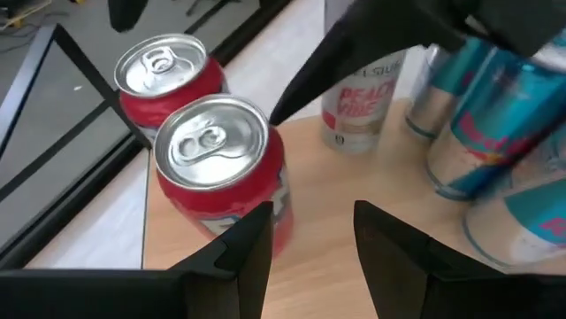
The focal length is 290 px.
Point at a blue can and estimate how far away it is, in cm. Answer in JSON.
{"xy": [509, 106], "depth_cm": 14.8}
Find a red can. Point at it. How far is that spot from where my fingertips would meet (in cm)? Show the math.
Where the fingertips would meet: pixel (312, 212), depth ≈ 11.0 cm
Red can: pixel (218, 151), depth ≈ 12.8 cm
Ahead = object depth − fingertip depth = 12.8 − 11.0 = 1.8 cm
Right of the fingertips ≈ -4.0 cm
Down from the fingertips ≈ -2.4 cm
Total distance = √(ahead² + right² + down²) = √(1.8² + (-4.0)² + (-2.4)²) = 5.0 cm
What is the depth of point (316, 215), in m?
0.232
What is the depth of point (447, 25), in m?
0.092
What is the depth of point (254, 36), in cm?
44.8
